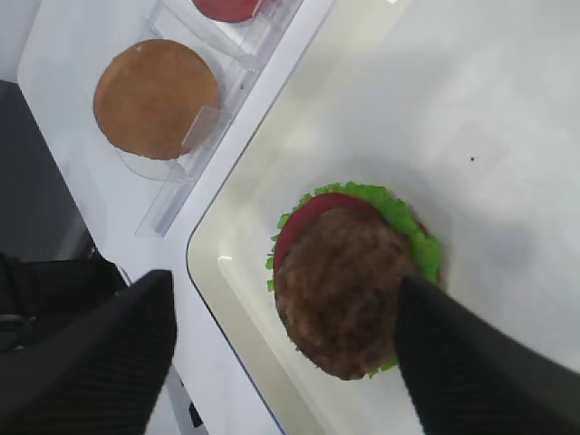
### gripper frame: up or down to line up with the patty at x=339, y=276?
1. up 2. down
2

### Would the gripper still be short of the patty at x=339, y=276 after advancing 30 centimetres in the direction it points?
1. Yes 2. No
2

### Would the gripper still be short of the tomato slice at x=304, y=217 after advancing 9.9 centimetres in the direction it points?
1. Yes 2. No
1

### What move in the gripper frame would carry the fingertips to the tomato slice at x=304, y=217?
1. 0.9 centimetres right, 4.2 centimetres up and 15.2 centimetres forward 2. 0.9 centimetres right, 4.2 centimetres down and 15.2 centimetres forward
2

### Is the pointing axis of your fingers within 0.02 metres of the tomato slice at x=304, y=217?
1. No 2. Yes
1

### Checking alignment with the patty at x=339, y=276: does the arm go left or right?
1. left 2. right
2

